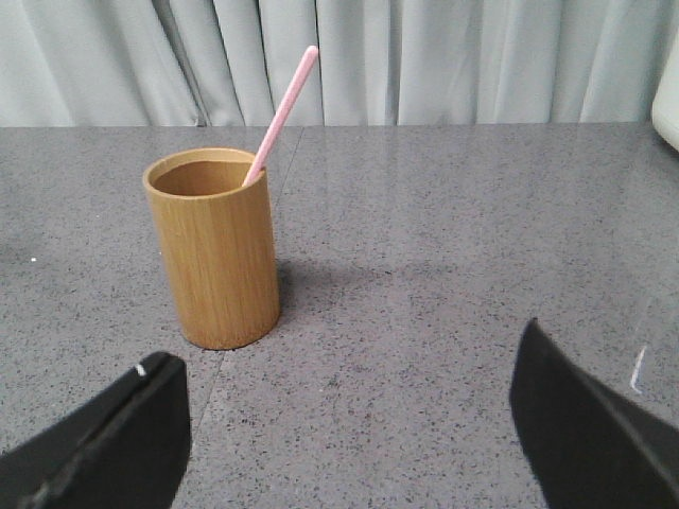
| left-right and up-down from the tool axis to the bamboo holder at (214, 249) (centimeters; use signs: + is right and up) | -8.5, -5.5 |
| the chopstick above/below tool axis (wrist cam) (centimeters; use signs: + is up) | +2.9 |
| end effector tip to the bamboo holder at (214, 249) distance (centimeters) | 24.6 |
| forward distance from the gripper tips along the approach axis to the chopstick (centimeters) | 24.4 |
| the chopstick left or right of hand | left |
